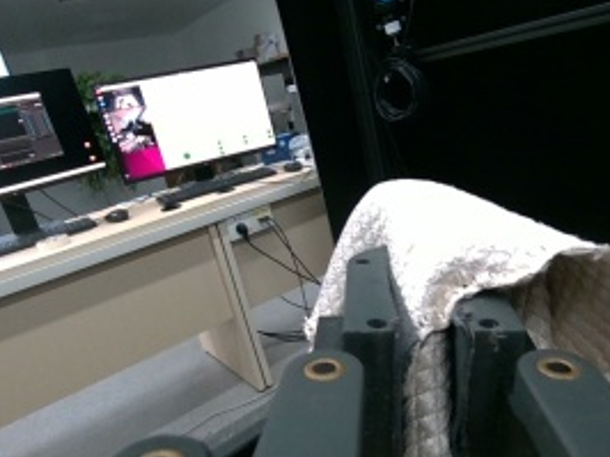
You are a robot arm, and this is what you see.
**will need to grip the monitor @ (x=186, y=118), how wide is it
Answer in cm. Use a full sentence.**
The monitor @ (x=186, y=118) measures 34.9 cm across.

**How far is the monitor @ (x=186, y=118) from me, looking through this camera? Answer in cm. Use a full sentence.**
Seen from the camera, the monitor @ (x=186, y=118) lies at a depth of 189.5 cm.

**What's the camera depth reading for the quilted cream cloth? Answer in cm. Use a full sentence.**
From the lens, the quilted cream cloth is about 12.3 cm away.

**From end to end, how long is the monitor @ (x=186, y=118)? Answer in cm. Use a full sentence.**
The maximum extent of the monitor @ (x=186, y=118) is roughly 59.6 cm.

